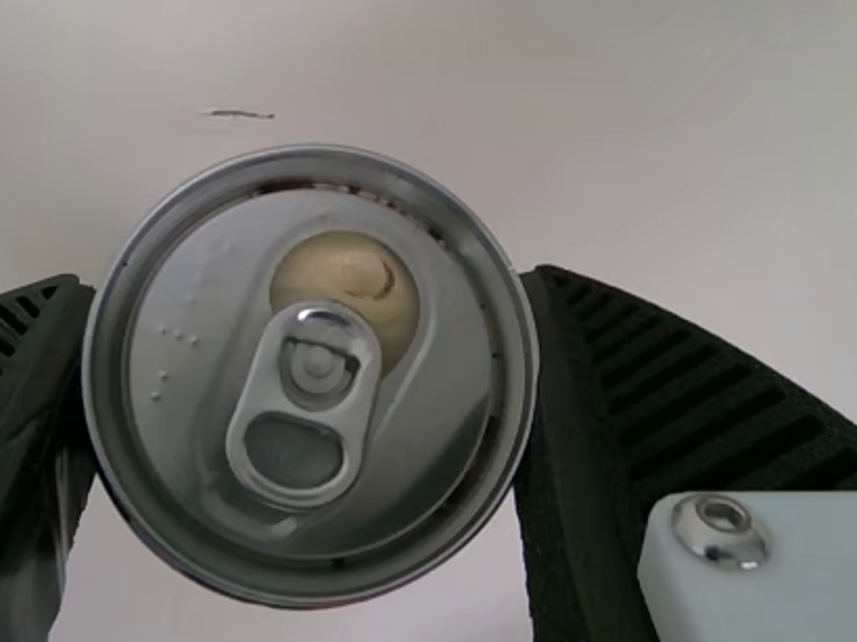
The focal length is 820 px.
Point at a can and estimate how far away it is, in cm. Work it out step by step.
Position in the image: (310, 356)
Opposite edges: (309, 147), (309, 607)
Size in the image = 607 - 147 = 460 px
True size ≈ 5.8 cm
Distance from the camera = focal length · true size / size in the image = 820 · 5.8 / 460 = 10.3 cm
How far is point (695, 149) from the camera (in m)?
0.345
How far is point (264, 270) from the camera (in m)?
0.107
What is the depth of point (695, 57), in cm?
35.6
